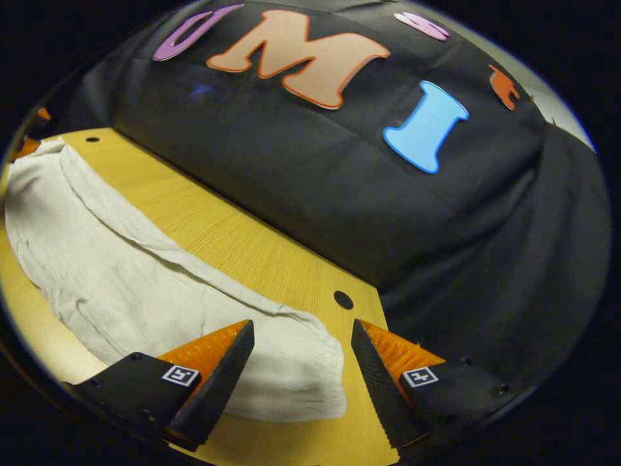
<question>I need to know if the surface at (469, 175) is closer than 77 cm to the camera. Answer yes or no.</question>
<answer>Yes</answer>
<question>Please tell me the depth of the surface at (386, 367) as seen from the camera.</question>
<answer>7.5 cm</answer>
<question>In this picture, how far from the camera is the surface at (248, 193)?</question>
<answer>49.8 cm</answer>
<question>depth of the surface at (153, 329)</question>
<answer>13.9 cm</answer>
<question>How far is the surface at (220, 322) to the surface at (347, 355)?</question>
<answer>20.3 cm</answer>
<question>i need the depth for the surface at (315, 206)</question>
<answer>49.0 cm</answer>
